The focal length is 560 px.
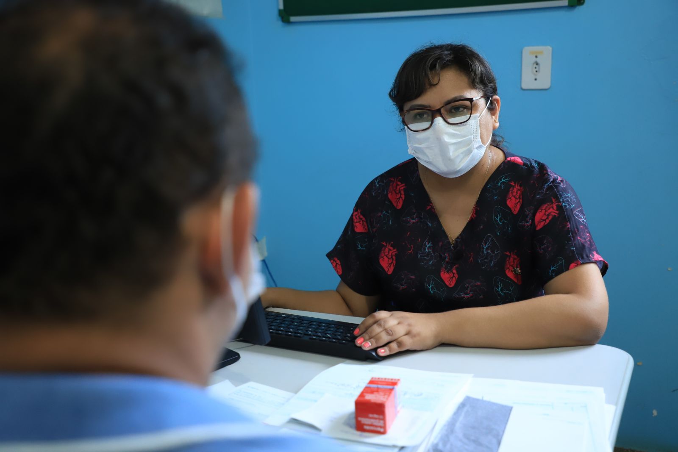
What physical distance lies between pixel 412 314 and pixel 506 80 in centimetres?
115

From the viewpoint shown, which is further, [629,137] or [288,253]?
[288,253]

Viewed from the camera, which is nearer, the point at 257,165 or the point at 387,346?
the point at 257,165

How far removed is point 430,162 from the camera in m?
1.43

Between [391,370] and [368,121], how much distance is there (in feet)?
4.49

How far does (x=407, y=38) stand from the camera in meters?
2.11

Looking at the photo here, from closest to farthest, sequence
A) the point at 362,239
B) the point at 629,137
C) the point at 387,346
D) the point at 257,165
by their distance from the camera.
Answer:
the point at 257,165 → the point at 387,346 → the point at 362,239 → the point at 629,137

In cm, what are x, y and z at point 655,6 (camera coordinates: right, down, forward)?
(99, -69, 176)

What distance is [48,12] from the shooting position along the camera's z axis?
0.30m

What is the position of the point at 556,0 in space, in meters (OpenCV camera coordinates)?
(0.72, -0.74, 1.86)

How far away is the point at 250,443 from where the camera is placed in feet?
1.11

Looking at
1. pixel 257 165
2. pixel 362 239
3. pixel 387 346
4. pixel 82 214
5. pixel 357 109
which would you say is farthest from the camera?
pixel 357 109

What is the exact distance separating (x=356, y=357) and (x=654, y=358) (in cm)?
134

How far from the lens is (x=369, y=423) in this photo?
827 millimetres

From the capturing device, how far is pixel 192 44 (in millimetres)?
339

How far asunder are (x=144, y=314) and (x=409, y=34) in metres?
1.97

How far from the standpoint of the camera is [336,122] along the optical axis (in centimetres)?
228

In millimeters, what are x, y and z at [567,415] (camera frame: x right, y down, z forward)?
(347, 288, 853)

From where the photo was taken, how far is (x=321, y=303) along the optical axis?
150 cm

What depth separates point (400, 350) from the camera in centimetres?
111

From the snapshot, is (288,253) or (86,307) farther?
(288,253)

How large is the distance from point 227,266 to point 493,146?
123cm

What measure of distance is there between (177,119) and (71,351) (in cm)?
14
